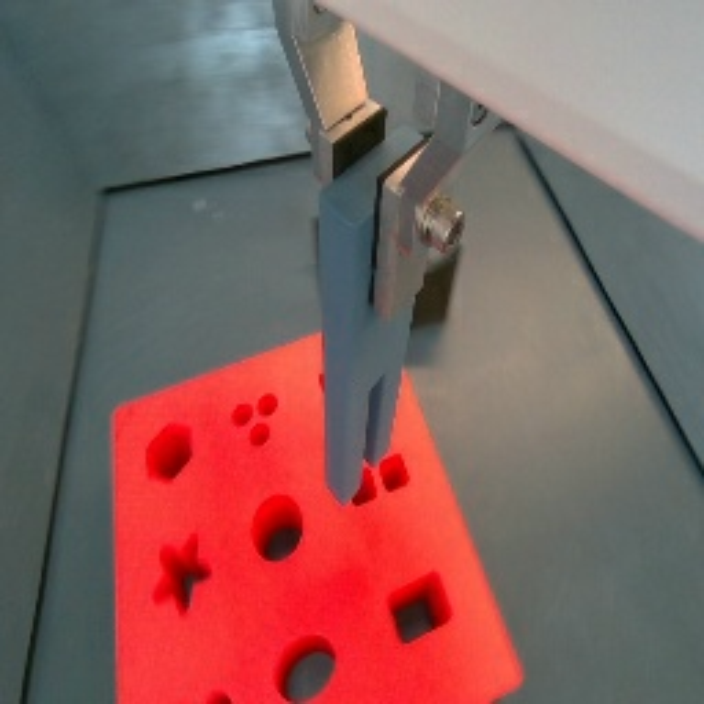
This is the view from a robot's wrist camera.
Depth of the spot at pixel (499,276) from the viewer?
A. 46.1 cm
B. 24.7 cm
A. 46.1 cm
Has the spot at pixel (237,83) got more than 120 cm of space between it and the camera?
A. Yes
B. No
B. No
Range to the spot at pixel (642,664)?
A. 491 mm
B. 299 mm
B. 299 mm
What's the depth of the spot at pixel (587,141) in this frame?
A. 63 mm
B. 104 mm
A. 63 mm
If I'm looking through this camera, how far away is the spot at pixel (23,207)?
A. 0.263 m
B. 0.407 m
B. 0.407 m
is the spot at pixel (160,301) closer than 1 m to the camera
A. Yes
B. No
A. Yes
